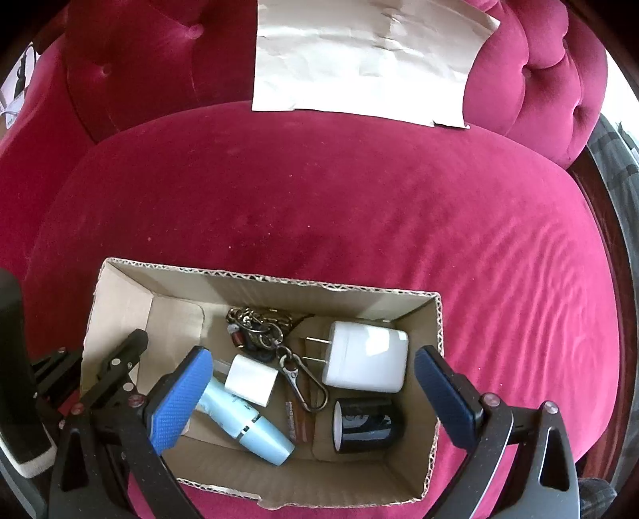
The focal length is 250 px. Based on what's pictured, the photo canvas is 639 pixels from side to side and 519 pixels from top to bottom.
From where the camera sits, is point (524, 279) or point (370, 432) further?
point (524, 279)

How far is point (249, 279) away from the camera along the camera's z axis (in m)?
0.119

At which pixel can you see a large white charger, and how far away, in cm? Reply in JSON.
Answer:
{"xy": [366, 357], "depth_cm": 14.0}

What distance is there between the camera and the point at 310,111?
0.852 ft

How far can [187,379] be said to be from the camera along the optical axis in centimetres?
8.3

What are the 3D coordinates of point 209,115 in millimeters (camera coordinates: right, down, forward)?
(-147, -220, 262)

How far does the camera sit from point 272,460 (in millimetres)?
122

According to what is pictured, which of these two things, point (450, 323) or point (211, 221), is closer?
point (450, 323)

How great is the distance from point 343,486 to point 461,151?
0.363 m

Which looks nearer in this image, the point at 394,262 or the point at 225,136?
the point at 394,262

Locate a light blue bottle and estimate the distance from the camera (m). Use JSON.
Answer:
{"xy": [248, 427], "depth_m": 0.127}

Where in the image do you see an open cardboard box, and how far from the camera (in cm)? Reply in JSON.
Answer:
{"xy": [128, 304], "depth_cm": 14.5}

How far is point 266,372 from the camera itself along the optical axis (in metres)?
0.141

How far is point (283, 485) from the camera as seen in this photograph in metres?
0.100

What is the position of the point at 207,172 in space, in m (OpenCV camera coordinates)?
(-0.114, -0.108, 0.222)

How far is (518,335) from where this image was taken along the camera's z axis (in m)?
0.177

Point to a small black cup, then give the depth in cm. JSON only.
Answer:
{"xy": [366, 423], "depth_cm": 12.1}

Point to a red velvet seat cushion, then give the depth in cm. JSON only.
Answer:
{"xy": [360, 224], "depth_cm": 20.5}

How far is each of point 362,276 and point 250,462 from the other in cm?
16.0

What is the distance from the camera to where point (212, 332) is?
6.67 inches

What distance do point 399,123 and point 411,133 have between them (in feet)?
0.075

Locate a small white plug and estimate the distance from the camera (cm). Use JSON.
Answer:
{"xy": [251, 379], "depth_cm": 13.8}

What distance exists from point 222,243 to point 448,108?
0.357 metres
